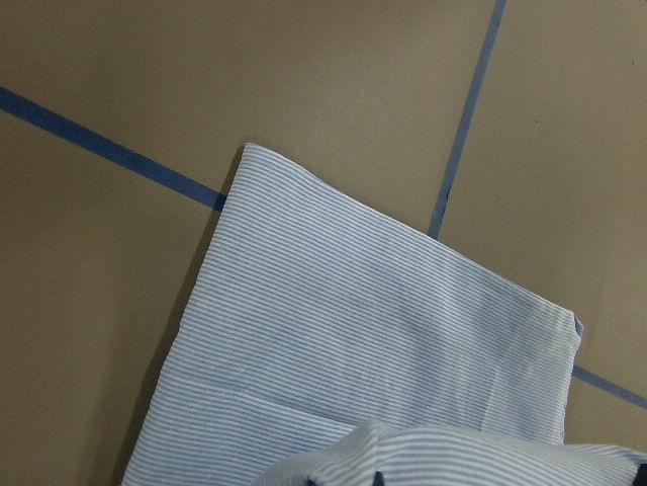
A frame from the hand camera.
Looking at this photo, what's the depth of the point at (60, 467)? Approximately 228 millimetres.
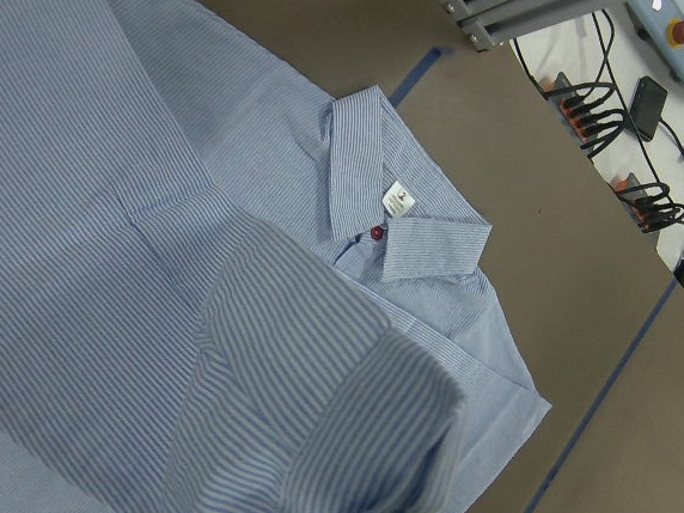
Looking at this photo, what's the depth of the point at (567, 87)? Approximately 613 millimetres.
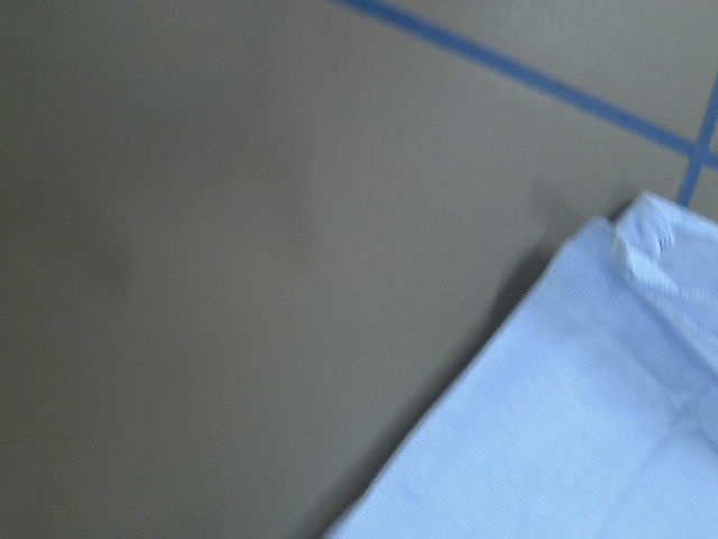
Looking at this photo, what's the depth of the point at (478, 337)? Approximately 283 millimetres.
